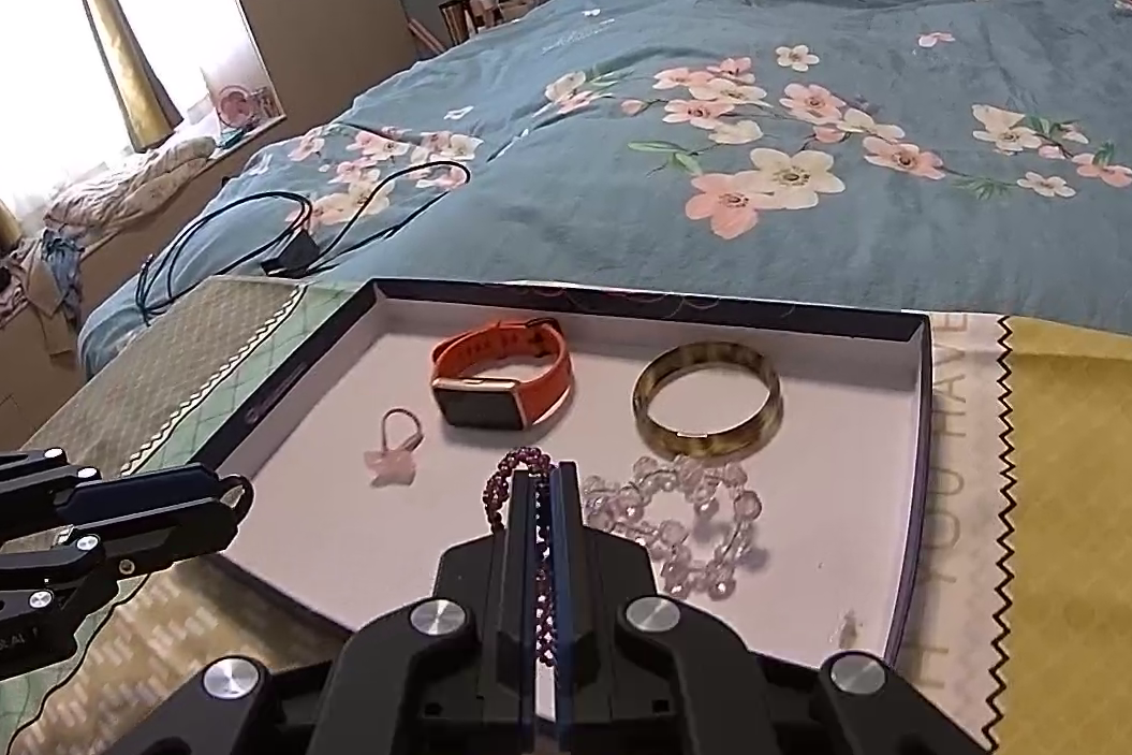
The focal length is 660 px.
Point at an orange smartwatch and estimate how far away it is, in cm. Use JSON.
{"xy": [505, 405], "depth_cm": 28.0}
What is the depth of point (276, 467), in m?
0.313
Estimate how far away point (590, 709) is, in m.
0.068
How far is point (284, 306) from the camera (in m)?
0.452
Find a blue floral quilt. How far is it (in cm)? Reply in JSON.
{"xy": [893, 104], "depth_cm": 66.6}
